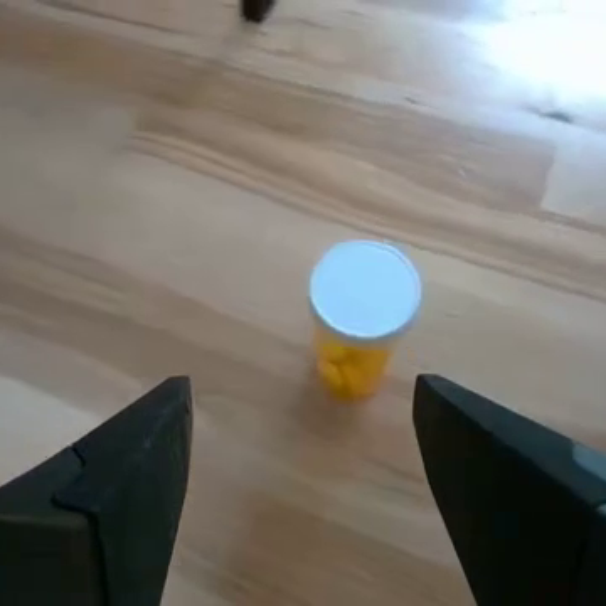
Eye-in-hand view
I want to touch the white cap. How should I move, in my own frame? Use inches. A rough figure will do. Digits only. Use signs: + is right and down and forward. [1, -1, 1]
